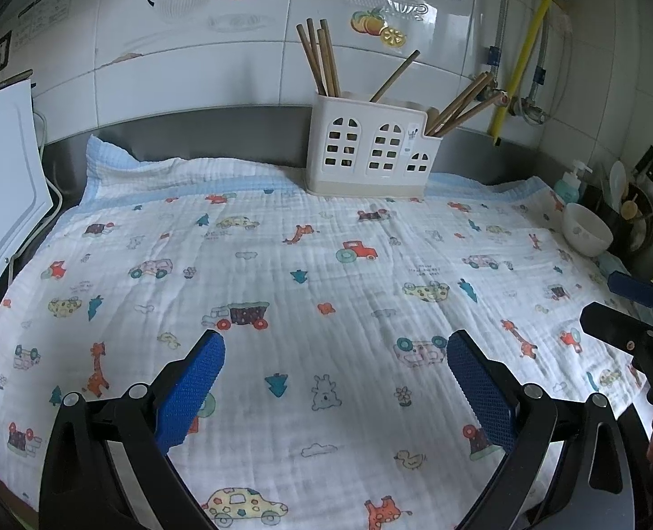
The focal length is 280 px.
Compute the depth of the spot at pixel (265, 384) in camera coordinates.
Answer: 18 cm
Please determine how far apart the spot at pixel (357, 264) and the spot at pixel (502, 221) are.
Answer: 30 cm
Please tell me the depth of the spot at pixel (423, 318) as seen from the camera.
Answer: 23 cm
